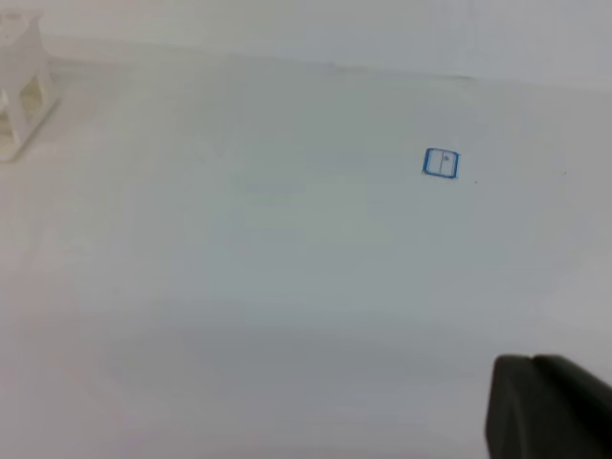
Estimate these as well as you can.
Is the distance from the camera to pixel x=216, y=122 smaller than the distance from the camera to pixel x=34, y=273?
No.

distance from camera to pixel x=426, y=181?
16.7 inches.

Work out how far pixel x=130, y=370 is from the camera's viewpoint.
11.1 inches.

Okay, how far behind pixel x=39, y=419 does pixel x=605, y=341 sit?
2.9 inches.

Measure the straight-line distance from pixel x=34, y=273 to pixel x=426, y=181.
10.5 inches.

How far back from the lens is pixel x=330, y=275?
13.5 inches.

